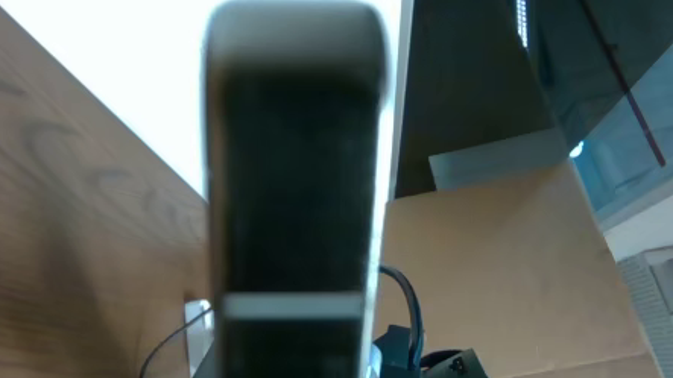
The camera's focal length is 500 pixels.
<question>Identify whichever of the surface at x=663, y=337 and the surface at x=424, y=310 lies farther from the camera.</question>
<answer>the surface at x=663, y=337</answer>
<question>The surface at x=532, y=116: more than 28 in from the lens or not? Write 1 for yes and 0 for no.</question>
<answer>1</answer>
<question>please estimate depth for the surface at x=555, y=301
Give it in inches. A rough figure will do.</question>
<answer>43 in</answer>
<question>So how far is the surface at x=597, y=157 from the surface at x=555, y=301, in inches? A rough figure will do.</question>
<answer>111 in</answer>
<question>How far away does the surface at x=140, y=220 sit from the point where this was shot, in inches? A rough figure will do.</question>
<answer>24 in</answer>
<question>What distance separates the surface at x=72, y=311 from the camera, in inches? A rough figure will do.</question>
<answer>17 in</answer>
